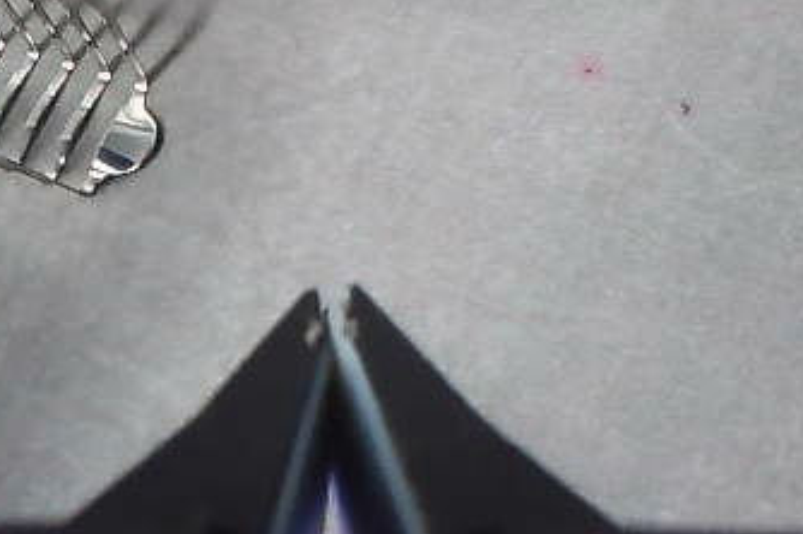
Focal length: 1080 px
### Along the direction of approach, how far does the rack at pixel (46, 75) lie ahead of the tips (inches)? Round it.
13 in

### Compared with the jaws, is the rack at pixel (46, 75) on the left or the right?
Left

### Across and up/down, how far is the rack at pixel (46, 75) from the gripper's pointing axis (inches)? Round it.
5 in left / 3 in down

